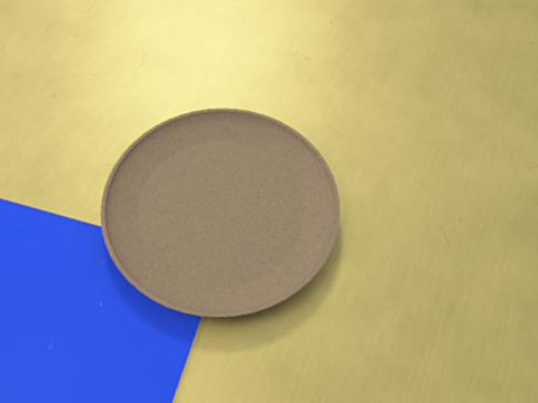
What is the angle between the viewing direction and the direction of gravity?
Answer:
30°
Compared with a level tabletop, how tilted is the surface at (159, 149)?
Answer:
19°
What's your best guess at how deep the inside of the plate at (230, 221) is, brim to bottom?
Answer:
0.009 m
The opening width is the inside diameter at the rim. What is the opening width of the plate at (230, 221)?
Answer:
0.143 m
